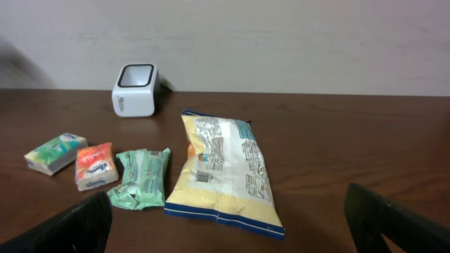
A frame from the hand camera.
lateral delta fingertips to the teal packet
Use a full sentence.
The lateral move that lines the hand up with the teal packet is 104 millimeters to the left.
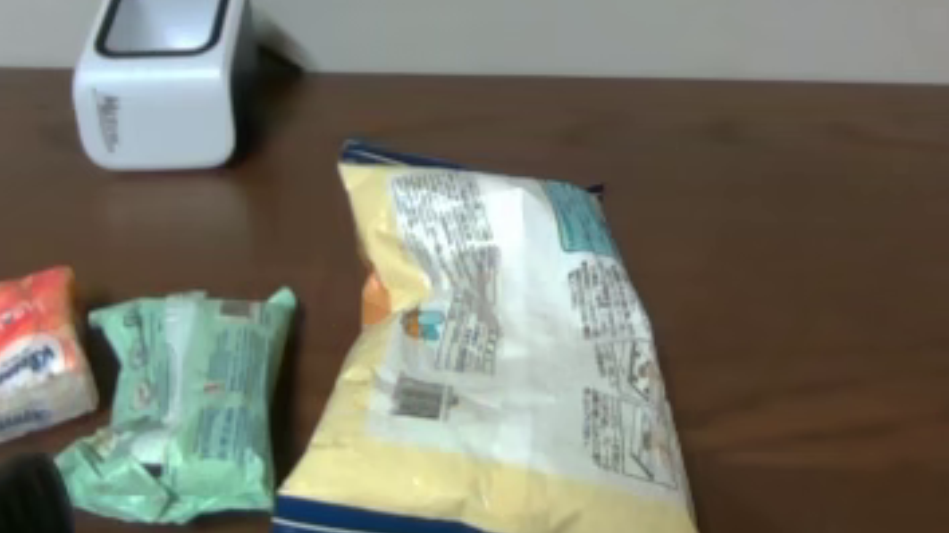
lateral delta fingertips to the green pack
Use a full sentence.
The lateral move that lines the hand up with the green pack is 104 millimeters to the left.
